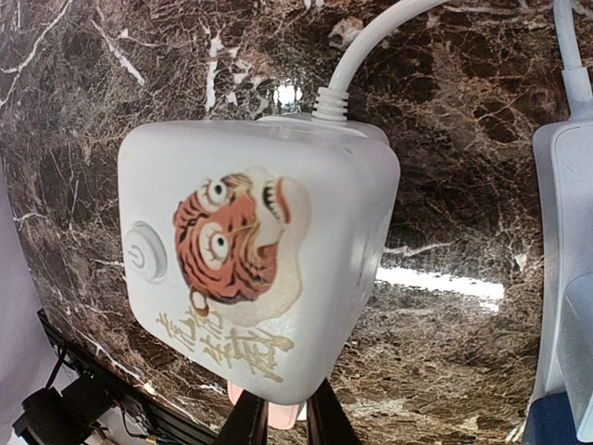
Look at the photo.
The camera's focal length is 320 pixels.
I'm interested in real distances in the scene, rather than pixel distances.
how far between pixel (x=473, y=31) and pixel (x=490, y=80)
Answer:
2.0 cm
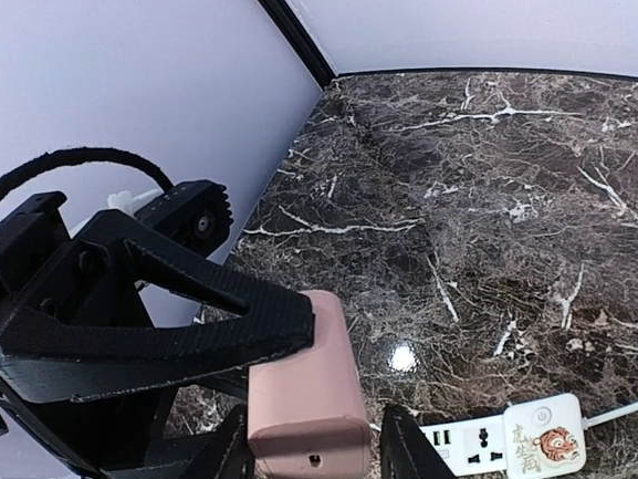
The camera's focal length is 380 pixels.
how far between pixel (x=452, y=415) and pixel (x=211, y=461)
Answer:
31.8 cm
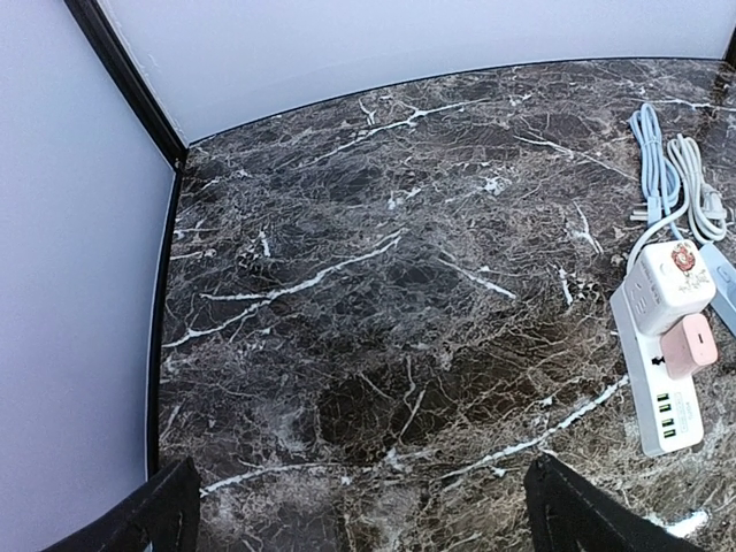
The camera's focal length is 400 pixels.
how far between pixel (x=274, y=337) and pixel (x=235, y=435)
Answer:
10.2 cm
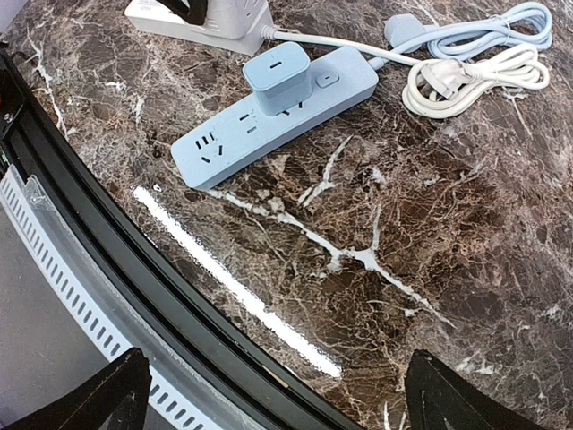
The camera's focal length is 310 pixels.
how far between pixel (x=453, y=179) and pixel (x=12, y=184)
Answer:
48.5 cm
